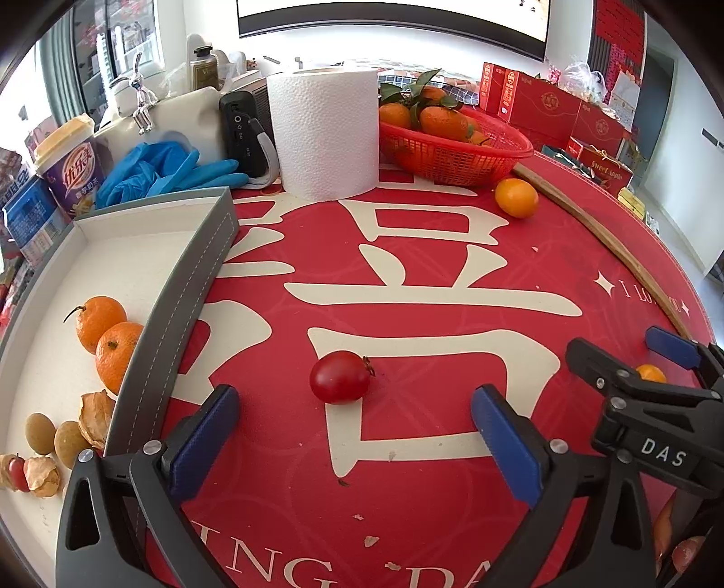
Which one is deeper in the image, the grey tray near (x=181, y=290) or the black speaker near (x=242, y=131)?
the black speaker
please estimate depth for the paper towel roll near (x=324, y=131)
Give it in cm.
about 15.6 centimeters
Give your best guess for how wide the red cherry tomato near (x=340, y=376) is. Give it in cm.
about 2.3 centimeters
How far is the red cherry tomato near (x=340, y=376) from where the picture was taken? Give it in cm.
about 10.1 centimeters
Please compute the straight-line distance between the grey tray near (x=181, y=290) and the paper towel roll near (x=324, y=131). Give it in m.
about 0.131 meters
